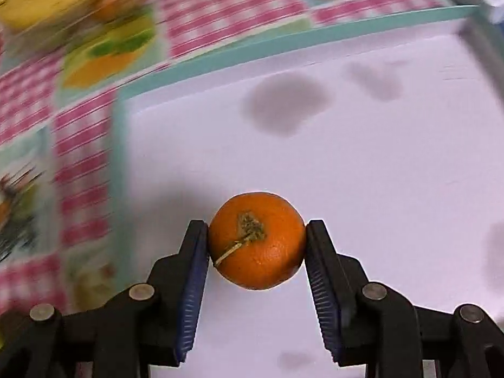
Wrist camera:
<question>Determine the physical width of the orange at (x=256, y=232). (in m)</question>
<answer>About 0.032 metres</answer>
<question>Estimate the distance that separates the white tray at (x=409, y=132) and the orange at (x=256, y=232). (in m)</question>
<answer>About 0.147 metres</answer>
